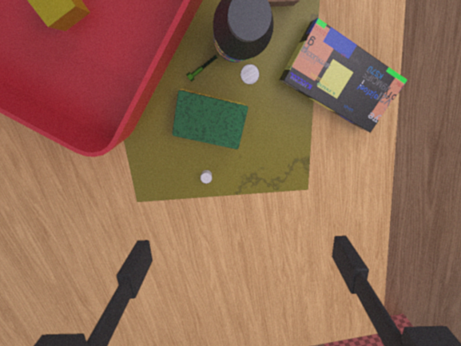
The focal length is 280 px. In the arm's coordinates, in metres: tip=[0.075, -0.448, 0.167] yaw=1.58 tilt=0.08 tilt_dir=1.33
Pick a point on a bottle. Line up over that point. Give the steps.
Bottle: pixel (244, 27)
Going straight down, the gripper lands at: (226, 141)
Error right in the picture: about 0.012 m
Error up in the picture: about 0.112 m
Picture right, in the arm's axes = (cos(yaw), sin(yaw)) = (cos(1.58), sin(1.58)) = (-0.009, 1.000)
Picture up, in the arm's axes = (-sin(yaw), cos(yaw)) = (-1.000, -0.009)
Move = error right * picture right + error up * picture up = 0.012 * (-0.009, 1.000) + 0.112 * (-1.000, -0.009) = (-0.112, 0.011) m
Goal = tip + move = (0.075, -0.448) + (-0.112, 0.011) = (-0.037, -0.437) m
Length of the move = sqrt((-0.112)^2 + 0.011^2) = 0.113 m
Lined up already (within 0.02 m)? 0.113 >= 0.02, so no
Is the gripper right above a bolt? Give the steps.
Bolt: pixel (200, 69)
Going straight down, the gripper lands at: (226, 141)
Error right in the picture: about -0.027 m
Error up in the picture: about 0.086 m
Picture right, in the arm's axes = (cos(yaw), sin(yaw)) = (cos(1.58), sin(1.58)) = (-0.009, 1.000)
Picture up, in the arm's axes = (-sin(yaw), cos(yaw)) = (-1.000, -0.009)
Move = error right * picture right + error up * picture up = -0.027 * (-0.009, 1.000) + 0.086 * (-1.000, -0.009) = (-0.086, -0.028) m
Goal = tip + move = (0.075, -0.448) + (-0.086, -0.028) = (-0.011, -0.476) m
Length of the move = sqrt((-0.086)^2 + (-0.028)^2) = 0.090 m
Lined up (within 0.02 m)? 0.090 >= 0.02, so no
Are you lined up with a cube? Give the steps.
Cube: pixel (60, 12)
Going straight down, the gripper lands at: (226, 141)
Error right in the picture: about -0.162 m
Error up in the picture: about 0.141 m
Picture right, in the arm's axes = (cos(yaw), sin(yaw)) = (cos(1.58), sin(1.58)) = (-0.009, 1.000)
Picture up, in the arm's axes = (-sin(yaw), cos(yaw)) = (-1.000, -0.009)
Move = error right * picture right + error up * picture up = -0.162 * (-0.009, 1.000) + 0.141 * (-1.000, -0.009) = (-0.140, -0.163) m
Goal = tip + move = (0.075, -0.448) + (-0.140, -0.163) = (-0.065, -0.611) m
Length of the move = sqrt((-0.140)^2 + (-0.163)^2) = 0.215 m
Lined up (within 0.02 m)? 0.215 >= 0.02, so no
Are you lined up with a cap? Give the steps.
Cap: pixel (206, 176)
Going straight down, the gripper lands at: (226, 141)
Error right in the picture: about -0.029 m
Error up in the picture: about -0.053 m
Picture right, in the arm's axes = (cos(yaw), sin(yaw)) = (cos(1.58), sin(1.58)) = (-0.009, 1.000)
Picture up, in the arm's axes = (-sin(yaw), cos(yaw)) = (-1.000, -0.009)
Move = error right * picture right + error up * picture up = -0.029 * (-0.009, 1.000) + (-0.053) * (-1.000, -0.009) = (0.053, -0.029) m
Goal = tip + move = (0.075, -0.448) + (0.053, -0.029) = (0.128, -0.477) m
Length of the move = sqrt(0.053^2 + (-0.029)^2) = 0.060 m
Lined up (within 0.02 m)? 0.060 >= 0.02, so no
